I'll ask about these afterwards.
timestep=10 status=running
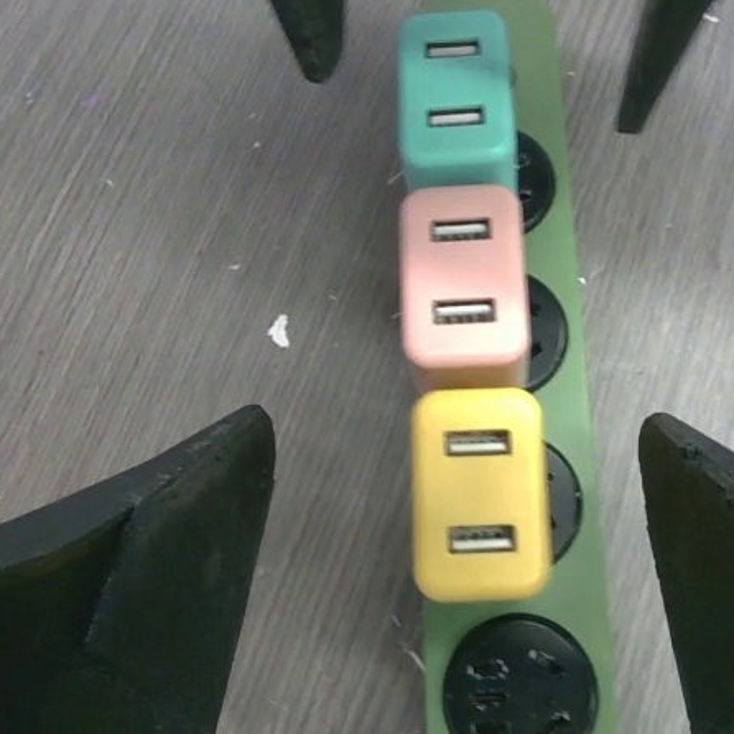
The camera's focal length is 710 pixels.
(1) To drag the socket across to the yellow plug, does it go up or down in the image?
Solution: up
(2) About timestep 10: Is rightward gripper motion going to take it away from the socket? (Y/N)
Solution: N
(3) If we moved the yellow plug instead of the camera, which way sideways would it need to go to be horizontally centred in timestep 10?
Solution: left
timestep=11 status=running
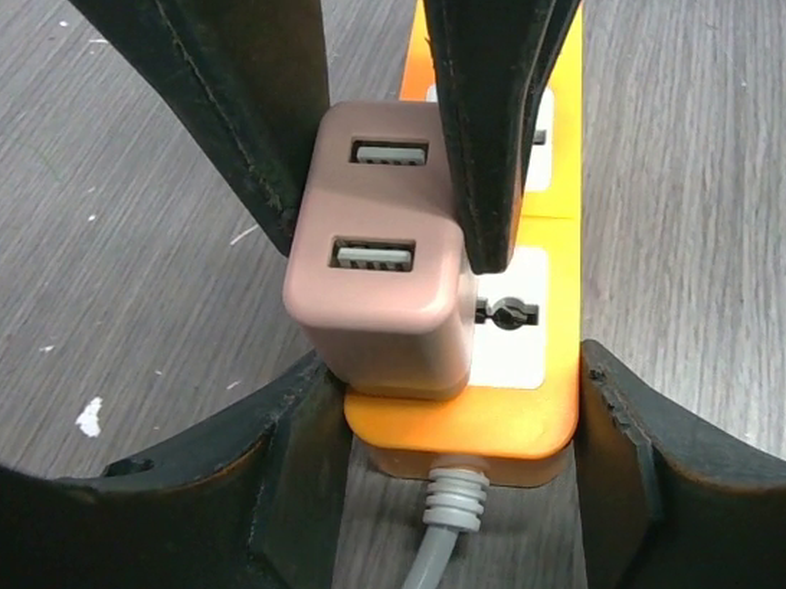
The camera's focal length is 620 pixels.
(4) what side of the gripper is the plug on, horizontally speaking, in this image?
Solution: left
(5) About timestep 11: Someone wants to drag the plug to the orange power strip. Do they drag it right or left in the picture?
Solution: right
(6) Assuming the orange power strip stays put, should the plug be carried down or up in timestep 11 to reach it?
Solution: down
